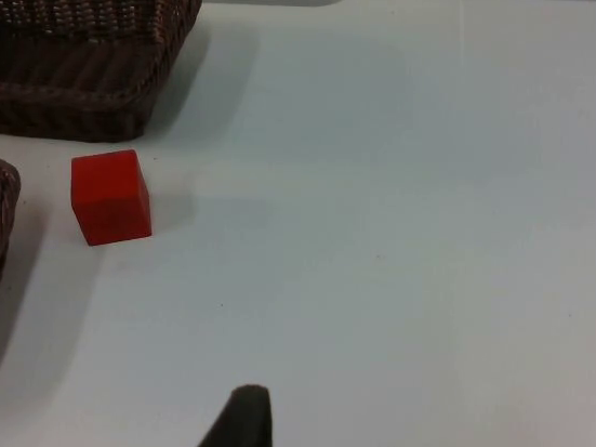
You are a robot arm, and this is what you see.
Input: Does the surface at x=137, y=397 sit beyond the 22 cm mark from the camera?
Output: yes
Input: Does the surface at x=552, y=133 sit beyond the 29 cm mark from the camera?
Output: yes
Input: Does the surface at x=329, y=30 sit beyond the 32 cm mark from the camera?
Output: yes
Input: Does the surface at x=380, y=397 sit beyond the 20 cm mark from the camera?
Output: yes
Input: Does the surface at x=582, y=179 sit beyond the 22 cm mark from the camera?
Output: yes
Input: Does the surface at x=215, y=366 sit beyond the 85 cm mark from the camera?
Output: no
